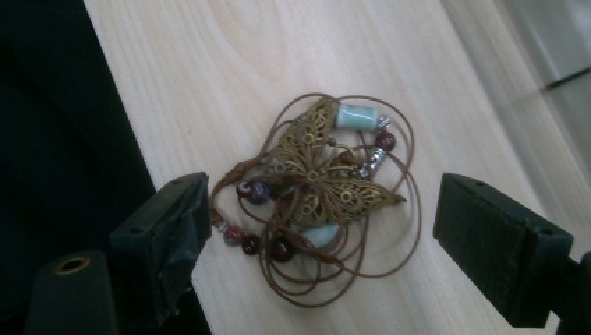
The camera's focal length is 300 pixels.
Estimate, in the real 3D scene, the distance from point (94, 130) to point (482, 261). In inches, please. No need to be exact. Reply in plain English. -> 7 in
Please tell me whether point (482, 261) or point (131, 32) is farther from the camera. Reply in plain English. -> It would be point (131, 32).
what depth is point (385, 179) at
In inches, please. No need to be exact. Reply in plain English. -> Looks like 5 in.
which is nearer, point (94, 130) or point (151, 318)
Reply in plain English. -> Point (151, 318) is closest.
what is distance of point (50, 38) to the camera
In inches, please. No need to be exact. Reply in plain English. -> 6 in.
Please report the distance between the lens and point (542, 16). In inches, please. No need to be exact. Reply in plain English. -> Estimated at 5 in.
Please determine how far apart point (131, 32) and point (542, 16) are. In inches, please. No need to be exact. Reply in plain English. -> approx 7 in
